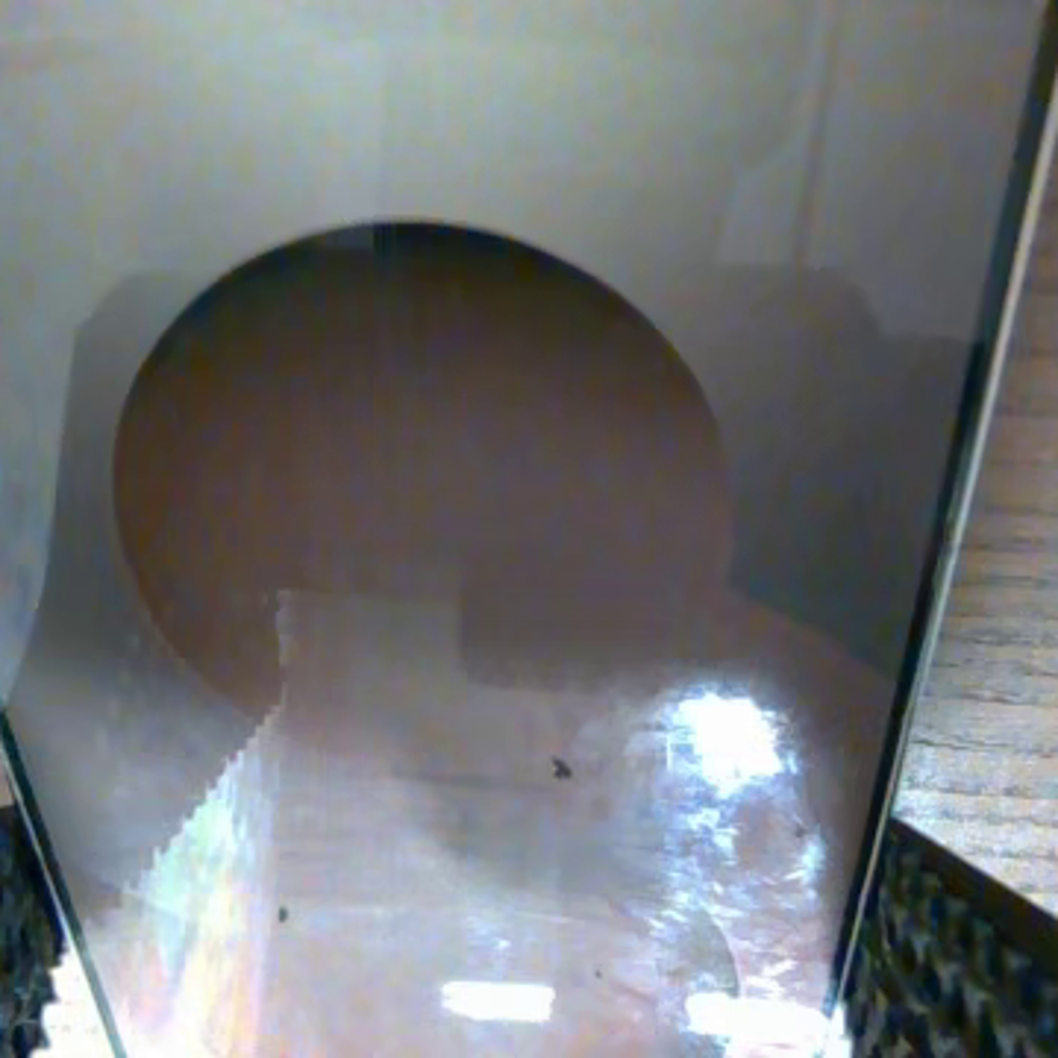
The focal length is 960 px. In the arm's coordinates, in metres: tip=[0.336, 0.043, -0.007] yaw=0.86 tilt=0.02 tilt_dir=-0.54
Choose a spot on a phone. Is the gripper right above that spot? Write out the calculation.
Phone: pixel (430, 327)
Where the gripper would land: (465, 847)
Error right in the picture ≈ -0.003 m
Error up in the picture ≈ 0.054 m
Picture right, in the arm's axes = (cos(yaw), sin(yaw)) = (cos(0.86), sin(0.86)) = (0.652, 0.758)
Picture up, in the arm's axes = (-sin(yaw), cos(yaw)) = (-0.758, 0.652)
Move = error right × picture right + error up × picture up = -0.003 × (0.652, 0.758) + 0.054 × (-0.758, 0.652) = (-0.043, 0.033) m
Target = tip + move = (0.336, 0.043) + (-0.043, 0.033) = (0.293, 0.076) m
Length of the move = √((-0.043)² + 0.033²) = 0.054 m
Lined up (within 0.02 m)? 0.054 ≥ 0.02, so no
